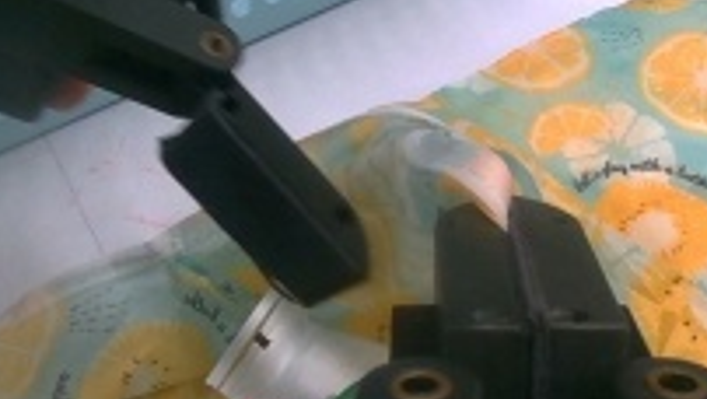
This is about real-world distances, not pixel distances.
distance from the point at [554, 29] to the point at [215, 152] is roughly 24.4 centimeters
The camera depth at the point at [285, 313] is 20.2 centimeters.
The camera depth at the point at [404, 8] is 34.7 centimeters.
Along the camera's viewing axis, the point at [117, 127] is 31.9 centimeters out.
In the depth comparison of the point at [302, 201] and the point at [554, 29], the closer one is the point at [302, 201].
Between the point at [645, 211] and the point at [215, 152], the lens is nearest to the point at [215, 152].
